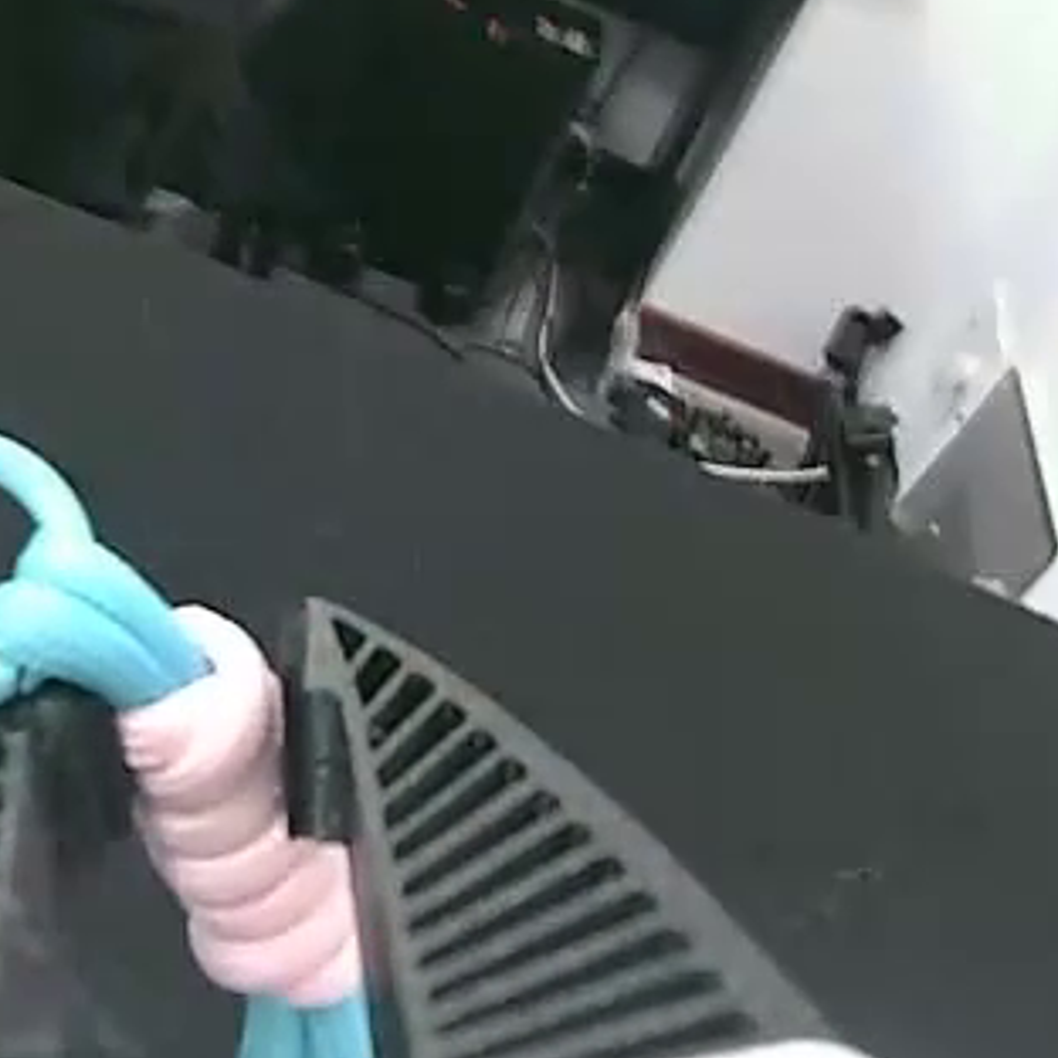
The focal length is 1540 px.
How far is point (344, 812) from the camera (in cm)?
10.9
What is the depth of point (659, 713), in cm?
40.3
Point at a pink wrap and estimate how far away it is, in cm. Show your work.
Location: (235, 859)
Edge pixels: (184, 694), (307, 1006)
Apparent span = √((307 − 184)² + (1006 − 694)²) = 335 px
True span ≈ 2.9 cm
Distance from the camera = focal length × true span ÷ apparent span = 1540 × 2.9 ÷ 335 = 13.3 cm
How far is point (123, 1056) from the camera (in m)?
0.302
